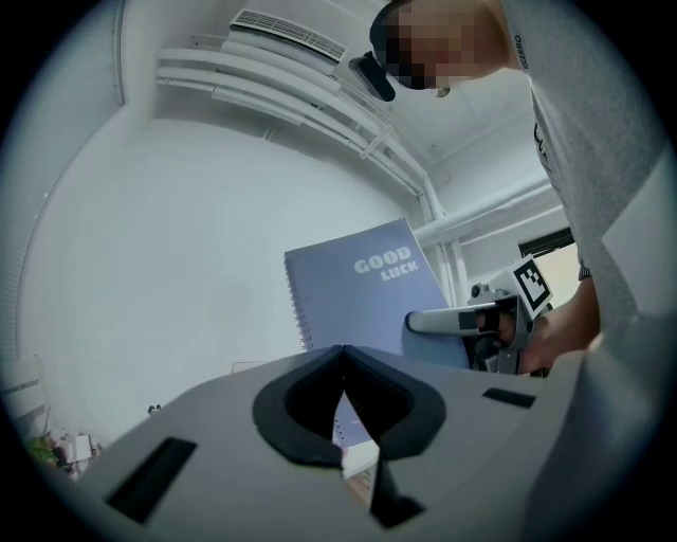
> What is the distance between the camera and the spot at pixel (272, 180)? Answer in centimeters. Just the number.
105.1
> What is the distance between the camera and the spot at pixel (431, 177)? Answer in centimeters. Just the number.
185.1
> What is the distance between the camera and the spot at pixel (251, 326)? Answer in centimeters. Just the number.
72.5
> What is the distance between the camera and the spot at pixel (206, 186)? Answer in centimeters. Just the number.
76.7
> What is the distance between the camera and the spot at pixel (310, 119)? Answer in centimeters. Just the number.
105.5
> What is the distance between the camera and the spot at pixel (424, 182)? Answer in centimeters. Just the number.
157.6
